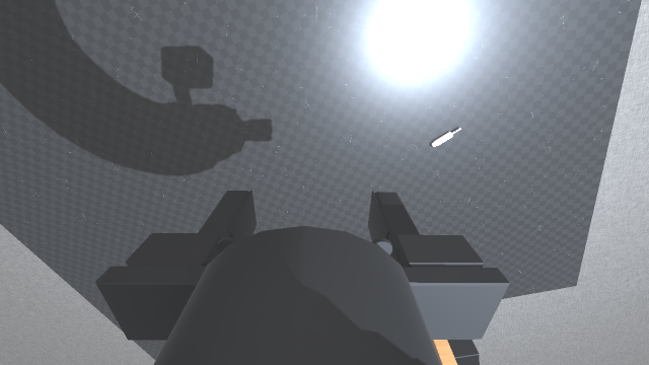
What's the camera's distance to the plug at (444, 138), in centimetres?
About 34.8 centimetres.
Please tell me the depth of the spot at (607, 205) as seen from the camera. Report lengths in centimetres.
Roughly 137.7 centimetres.
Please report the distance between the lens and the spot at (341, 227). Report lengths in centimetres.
The spot at (341, 227) sits about 43.3 centimetres away.
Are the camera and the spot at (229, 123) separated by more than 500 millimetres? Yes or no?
No
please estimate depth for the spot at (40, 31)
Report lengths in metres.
The spot at (40, 31) sits about 0.299 metres away.
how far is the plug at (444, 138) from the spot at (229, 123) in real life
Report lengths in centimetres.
It's about 30.1 centimetres.
